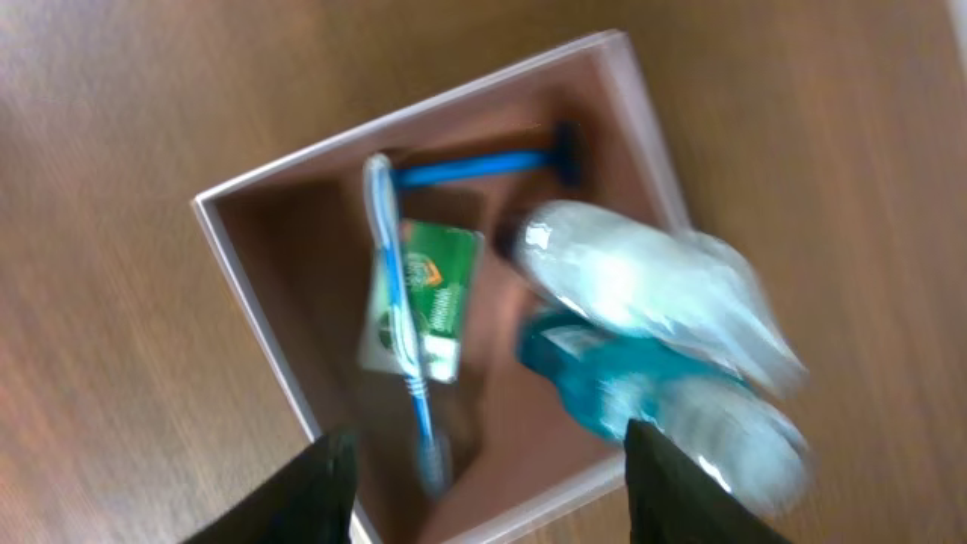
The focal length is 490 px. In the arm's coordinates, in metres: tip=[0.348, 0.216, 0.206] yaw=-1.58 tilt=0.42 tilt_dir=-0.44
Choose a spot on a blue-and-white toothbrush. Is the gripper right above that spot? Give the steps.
Blue-and-white toothbrush: pixel (378, 174)
Going straight down, the gripper lands at: (419, 315)
Gap right in the image ≈ -0.023 m
Gap up in the image ≈ 0.080 m
Image right, in the arm's axes = (cos(yaw), sin(yaw)) = (cos(-1.58), sin(-1.58)) = (-0.009, -1.000)
Image up, in the arm's axes = (-sin(yaw), cos(yaw)) = (1.000, -0.009)
Move = gap right × image right + gap up × image up = -0.023 × (-0.009, -1.000) + 0.080 × (1.000, -0.009) = (0.080, 0.022) m
Target = tip + move = (0.348, 0.216) + (0.080, 0.022) = (0.428, 0.238) m
Length of the move = √(0.080² + 0.022²) = 0.083 m
Lined up (within 0.02 m)? 0.083 ≥ 0.02, so no
